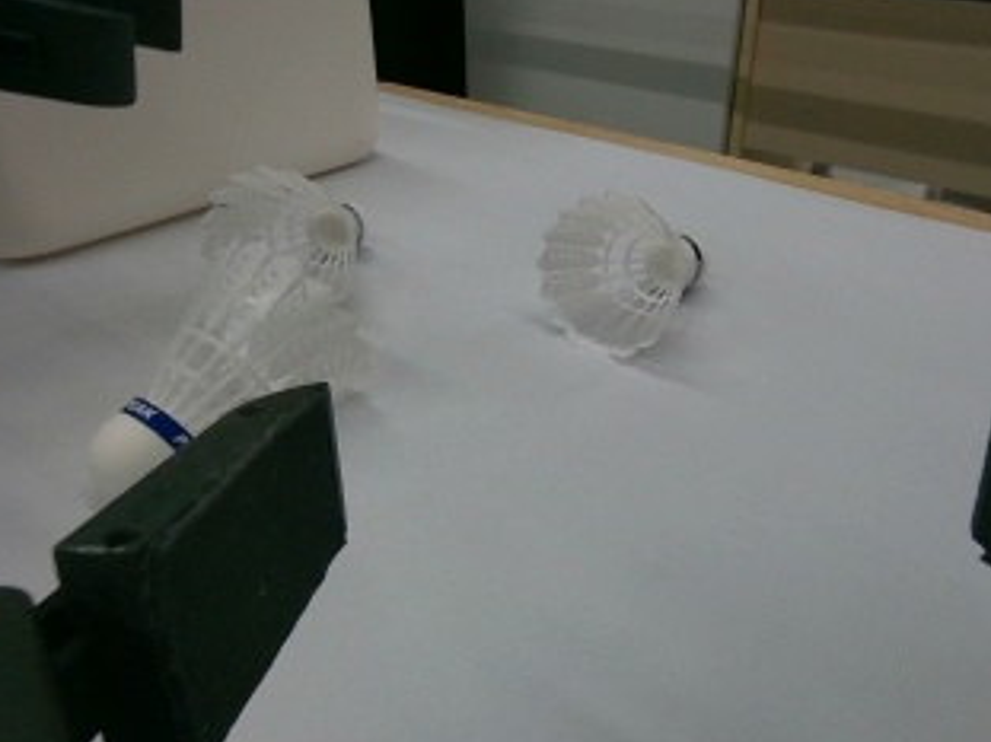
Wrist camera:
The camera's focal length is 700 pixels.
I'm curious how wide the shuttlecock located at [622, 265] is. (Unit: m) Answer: 0.062 m
